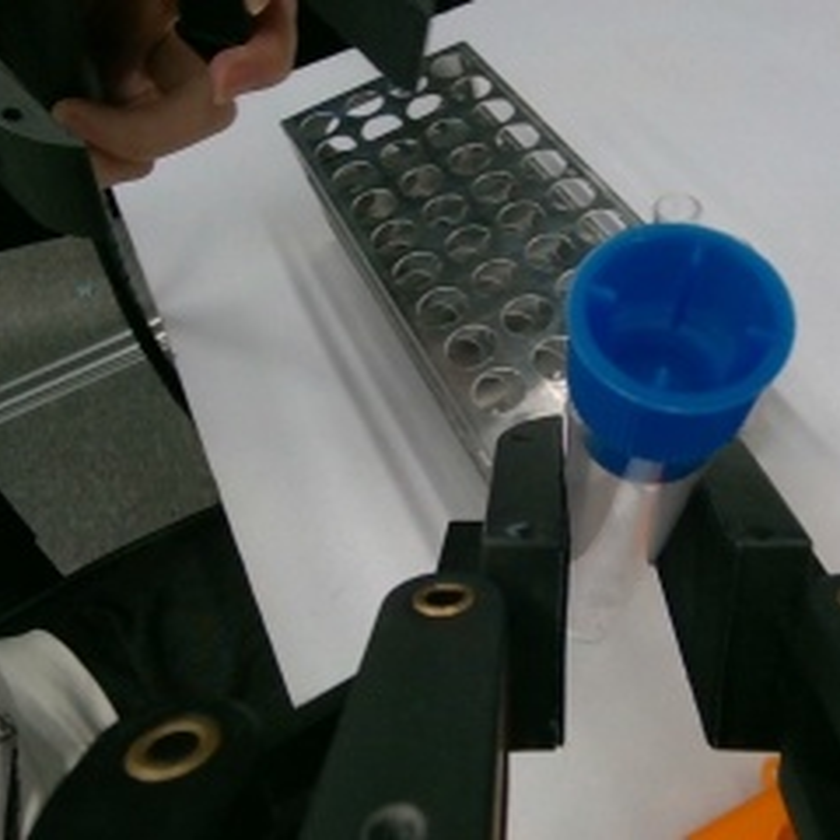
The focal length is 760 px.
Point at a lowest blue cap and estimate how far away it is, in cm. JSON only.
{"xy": [677, 306], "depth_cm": 7.0}
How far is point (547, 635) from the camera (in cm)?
7.4
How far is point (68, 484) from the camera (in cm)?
117.2
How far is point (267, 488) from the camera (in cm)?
33.9
